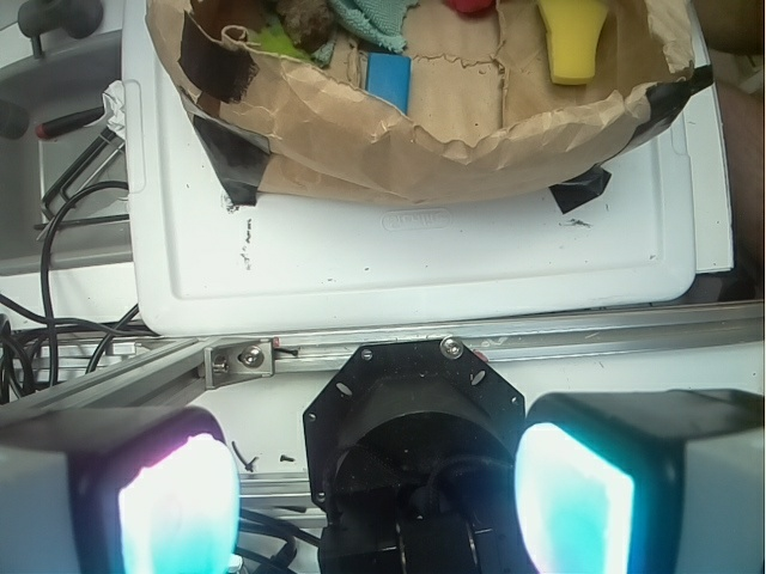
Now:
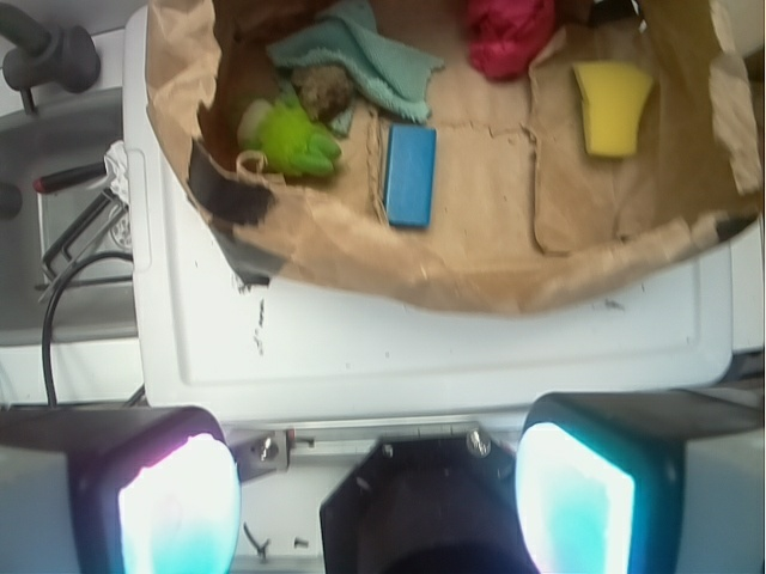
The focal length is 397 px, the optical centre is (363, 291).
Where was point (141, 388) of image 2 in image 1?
[135, 306]
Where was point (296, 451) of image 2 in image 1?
[281, 360]
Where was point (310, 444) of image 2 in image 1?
[295, 354]
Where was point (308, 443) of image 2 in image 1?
[292, 353]
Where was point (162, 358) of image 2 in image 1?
[155, 274]
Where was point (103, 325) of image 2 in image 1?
[99, 249]
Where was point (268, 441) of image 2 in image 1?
[255, 350]
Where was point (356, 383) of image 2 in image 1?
[338, 295]
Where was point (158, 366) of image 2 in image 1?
[151, 282]
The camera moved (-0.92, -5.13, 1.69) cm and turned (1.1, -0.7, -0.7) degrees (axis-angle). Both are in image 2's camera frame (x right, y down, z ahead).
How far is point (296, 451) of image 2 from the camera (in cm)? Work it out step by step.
Same point in image 1: (281, 360)
Lens distortion: small
With the camera's turn undone = (281, 360) rotated by (-1.1, 0.7, 0.7) degrees = (285, 367)
Disparity in y = 367 - 451 = -84 px
Pixels from centre = 367 - 291 = 76 px
Depth = (focal length * move down - pixels from centre * move ahead) / disparity = (397 * (-5.13) - 76 * 1.69) / (-84) = (-2036.61 - 128.44) / (-84) = -2165.05 / (-84) = 25.8 cm
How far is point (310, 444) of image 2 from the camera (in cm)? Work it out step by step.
Same point in image 1: (295, 354)
Lens distortion: small
With the camera's turn undone = (295, 354) rotated by (-1.1, 0.7, 0.7) degrees = (299, 361)
Disparity in y = 361 - 444 = -83 px
Pixels from centre = 361 - 291 = 70 px
Depth = (focal length * move down - pixels from centre * move ahead) / disparity = (397 * (-5.13) - 70 * 1.69) / (-83) = (-2036.61 - 118.3) / (-83) = -2154.91 / (-83) = 26.0 cm
